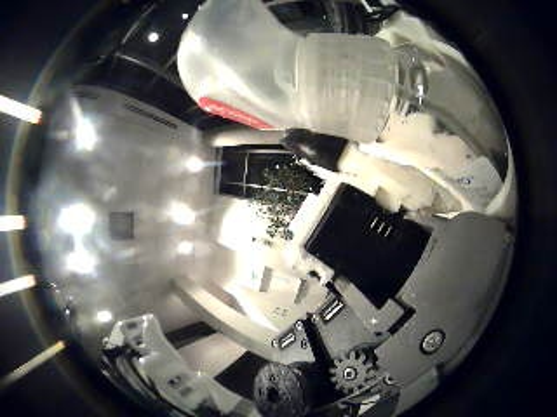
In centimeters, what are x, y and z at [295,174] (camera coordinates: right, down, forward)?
(33.3, -49.6, 219.7)

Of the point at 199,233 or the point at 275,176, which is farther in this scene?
the point at 199,233

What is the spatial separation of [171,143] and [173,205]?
5.169 ft

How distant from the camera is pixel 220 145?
10.324 ft

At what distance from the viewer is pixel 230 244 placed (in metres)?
3.788

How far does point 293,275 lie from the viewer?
10.866 ft

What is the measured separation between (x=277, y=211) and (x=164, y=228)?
2.941 metres

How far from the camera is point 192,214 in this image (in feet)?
11.462

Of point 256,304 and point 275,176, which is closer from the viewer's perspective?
point 275,176

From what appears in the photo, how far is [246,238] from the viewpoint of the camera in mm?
3621

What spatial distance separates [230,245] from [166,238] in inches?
71.90

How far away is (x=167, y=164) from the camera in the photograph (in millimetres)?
2605

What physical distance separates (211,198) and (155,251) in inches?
88.96

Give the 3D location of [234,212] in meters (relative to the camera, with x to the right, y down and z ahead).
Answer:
(-1.198, 0.253, 3.830)

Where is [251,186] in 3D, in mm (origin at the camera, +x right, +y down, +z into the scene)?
(-680, -505, 3824)

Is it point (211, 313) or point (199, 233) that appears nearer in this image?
point (211, 313)

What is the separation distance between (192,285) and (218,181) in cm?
334.6

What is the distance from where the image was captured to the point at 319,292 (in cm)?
297.8

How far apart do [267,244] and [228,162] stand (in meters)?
2.814

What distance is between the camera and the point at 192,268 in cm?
362.1

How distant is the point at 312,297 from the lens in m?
3.012
